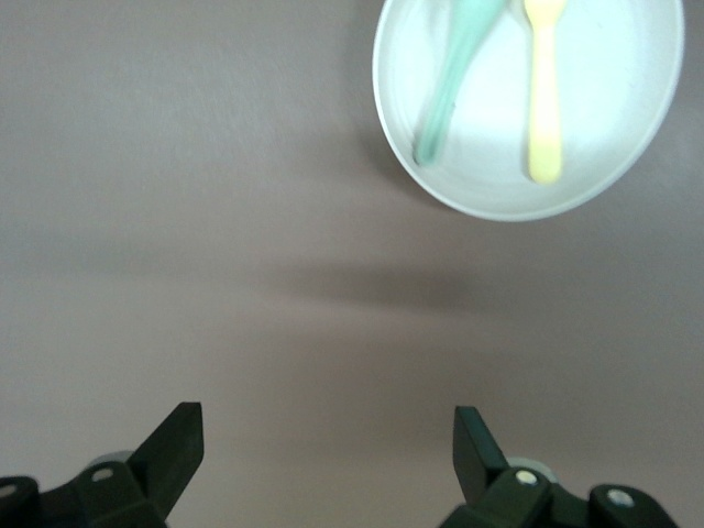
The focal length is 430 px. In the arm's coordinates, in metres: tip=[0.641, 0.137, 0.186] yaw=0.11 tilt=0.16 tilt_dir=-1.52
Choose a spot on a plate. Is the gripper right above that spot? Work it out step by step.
Plate: at (616, 132)
Going straight down, the gripper lands at: (344, 287)
Offset right in the picture ≈ 0.199 m
Offset up in the picture ≈ 0.116 m
Picture right, in the arm's axes = (cos(yaw), sin(yaw)) = (cos(0.11), sin(0.11)) = (0.994, 0.110)
Picture up, in the arm's axes = (-sin(yaw), cos(yaw)) = (-0.110, 0.994)
Move = offset right · picture right + offset up · picture up = 0.199 · (0.994, 0.110) + 0.116 · (-0.110, 0.994) = (0.185, 0.137) m
Target = tip + move = (0.641, 0.137) + (0.185, 0.137) = (0.826, 0.274) m
Length of the move = √(0.185² + 0.137²) = 0.230 m
Lined up (within 0.02 m)? 0.230 ≥ 0.02, so no
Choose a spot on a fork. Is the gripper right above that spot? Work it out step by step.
Fork: at (541, 89)
Going straight down, the gripper lands at: (344, 287)
Offset right in the picture ≈ 0.143 m
Offset up in the picture ≈ 0.145 m
Picture right, in the arm's axes = (cos(yaw), sin(yaw)) = (cos(0.11), sin(0.11)) = (0.994, 0.110)
Picture up, in the arm's axes = (-sin(yaw), cos(yaw)) = (-0.110, 0.994)
Move = offset right · picture right + offset up · picture up = 0.143 · (0.994, 0.110) + 0.145 · (-0.110, 0.994) = (0.126, 0.160) m
Target = tip + move = (0.641, 0.137) + (0.126, 0.160) = (0.767, 0.297) m
Length of the move = √(0.126² + 0.160²) = 0.204 m
Lined up (within 0.02 m)? 0.204 ≥ 0.02, so no
